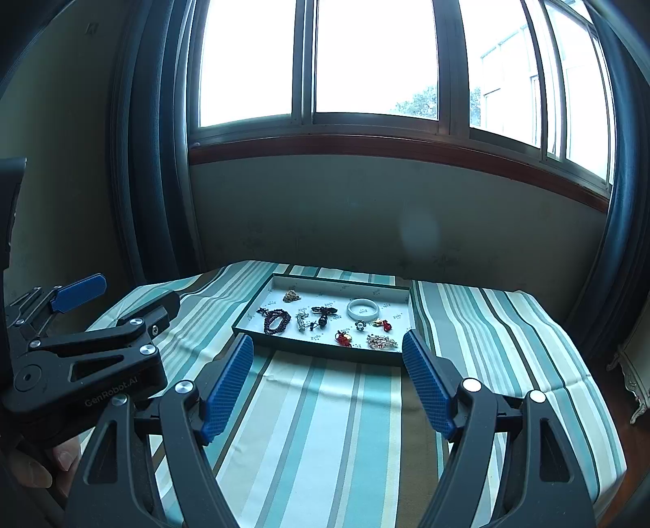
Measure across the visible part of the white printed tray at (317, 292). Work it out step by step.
True span ≈ 34.9 cm
Edge pixels: (244, 309), (412, 328)
Span in the image = √((412 - 244)² + (328 - 309)²) = 169 px
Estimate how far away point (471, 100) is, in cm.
71.7
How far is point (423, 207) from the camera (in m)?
0.825
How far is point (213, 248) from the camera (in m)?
1.067
